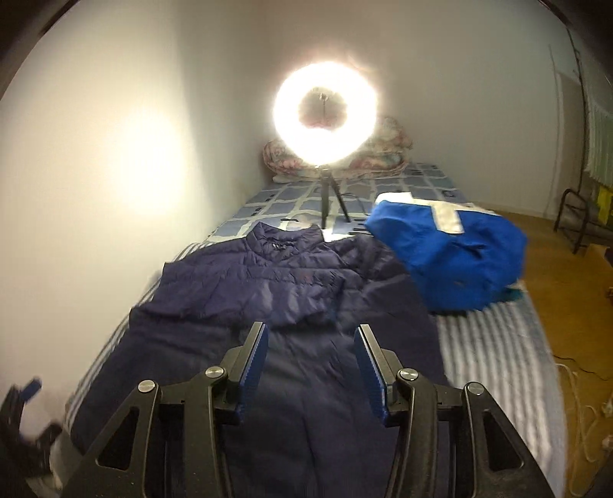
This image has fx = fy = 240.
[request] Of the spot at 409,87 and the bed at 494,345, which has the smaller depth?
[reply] the bed at 494,345
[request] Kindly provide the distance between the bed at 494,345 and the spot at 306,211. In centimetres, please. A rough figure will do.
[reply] 69 centimeters
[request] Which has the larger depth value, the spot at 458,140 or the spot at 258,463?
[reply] the spot at 458,140
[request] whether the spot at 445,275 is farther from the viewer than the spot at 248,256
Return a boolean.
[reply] false
